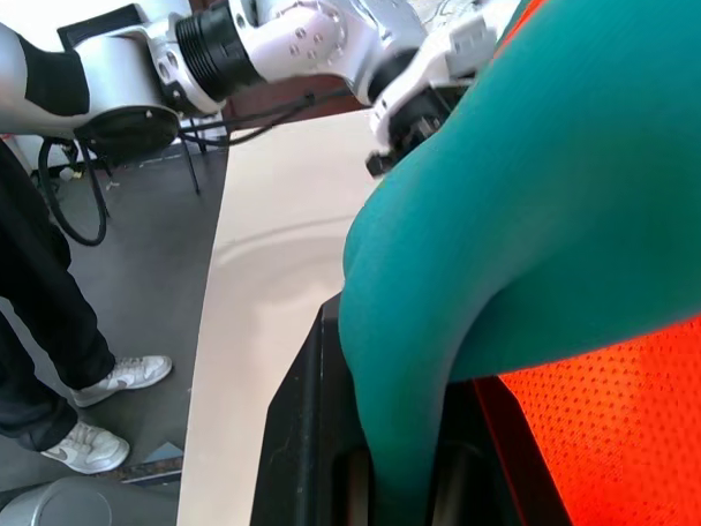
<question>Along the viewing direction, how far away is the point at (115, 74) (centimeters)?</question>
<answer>About 28.8cm.</answer>
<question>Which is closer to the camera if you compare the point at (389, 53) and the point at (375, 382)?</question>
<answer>The point at (375, 382).</answer>
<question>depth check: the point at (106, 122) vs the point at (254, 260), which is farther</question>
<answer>The point at (254, 260).</answer>
